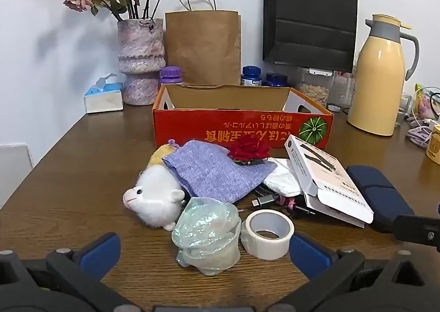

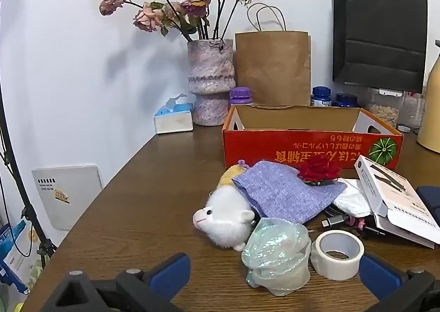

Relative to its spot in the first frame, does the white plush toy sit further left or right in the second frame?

right

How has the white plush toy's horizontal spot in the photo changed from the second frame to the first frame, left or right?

left

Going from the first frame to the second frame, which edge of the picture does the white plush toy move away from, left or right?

left

